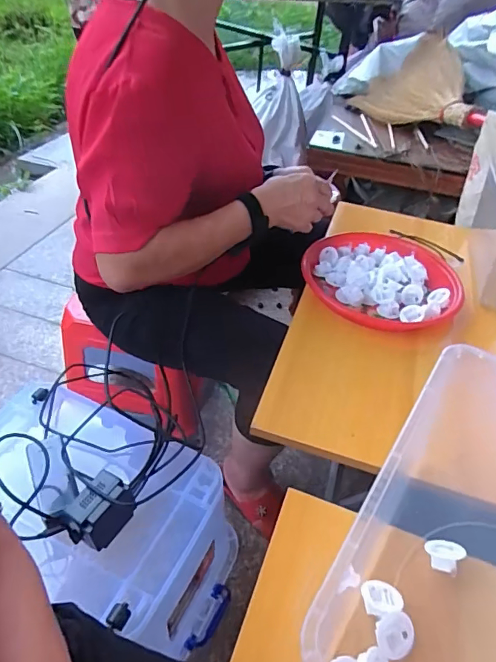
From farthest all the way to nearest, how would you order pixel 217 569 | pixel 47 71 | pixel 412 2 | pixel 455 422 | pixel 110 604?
1. pixel 47 71
2. pixel 412 2
3. pixel 217 569
4. pixel 110 604
5. pixel 455 422

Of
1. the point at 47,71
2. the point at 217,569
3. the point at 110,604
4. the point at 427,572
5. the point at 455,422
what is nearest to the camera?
the point at 427,572

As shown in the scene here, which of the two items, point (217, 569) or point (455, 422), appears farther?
point (217, 569)

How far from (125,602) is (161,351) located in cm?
34.0

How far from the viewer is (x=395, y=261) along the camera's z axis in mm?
736

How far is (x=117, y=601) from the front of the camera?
57.2cm

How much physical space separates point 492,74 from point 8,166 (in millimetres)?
1941

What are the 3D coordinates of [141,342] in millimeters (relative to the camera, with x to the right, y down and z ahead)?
(-168, 18, 725)

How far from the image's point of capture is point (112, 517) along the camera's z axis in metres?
0.656

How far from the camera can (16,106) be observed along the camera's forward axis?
2172 millimetres

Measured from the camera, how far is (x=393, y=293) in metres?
0.673

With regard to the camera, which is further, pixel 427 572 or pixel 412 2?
pixel 412 2

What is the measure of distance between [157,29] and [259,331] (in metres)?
0.380

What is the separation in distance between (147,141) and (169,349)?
0.307m

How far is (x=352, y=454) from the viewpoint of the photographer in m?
0.495

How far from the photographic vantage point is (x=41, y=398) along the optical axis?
782 millimetres

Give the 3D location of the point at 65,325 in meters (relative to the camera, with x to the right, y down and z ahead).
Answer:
(-0.342, -0.010, 0.862)

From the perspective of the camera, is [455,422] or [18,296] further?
[18,296]

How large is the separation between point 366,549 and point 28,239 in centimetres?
145.2

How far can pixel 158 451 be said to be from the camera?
0.723 metres

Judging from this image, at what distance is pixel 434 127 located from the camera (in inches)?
44.36

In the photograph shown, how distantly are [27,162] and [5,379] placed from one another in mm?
1263

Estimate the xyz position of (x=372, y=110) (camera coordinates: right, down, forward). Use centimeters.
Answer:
(32.3, -57.0, 118.7)
